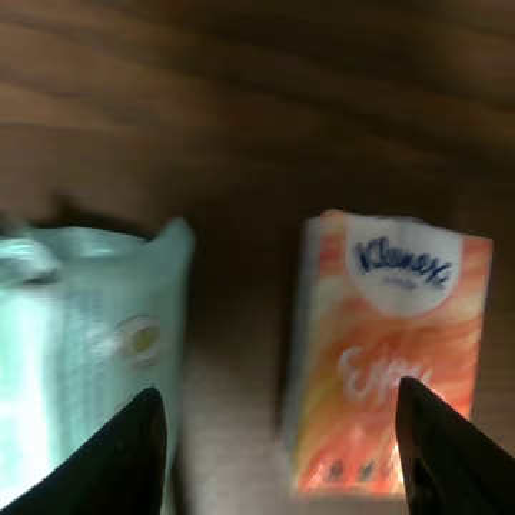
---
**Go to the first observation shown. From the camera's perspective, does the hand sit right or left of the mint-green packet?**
Right.

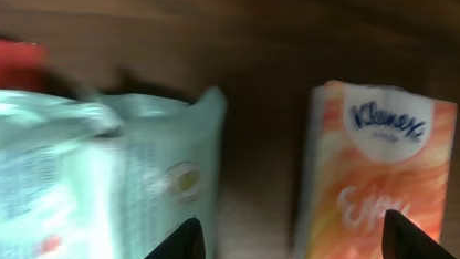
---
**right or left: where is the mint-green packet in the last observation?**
Left.

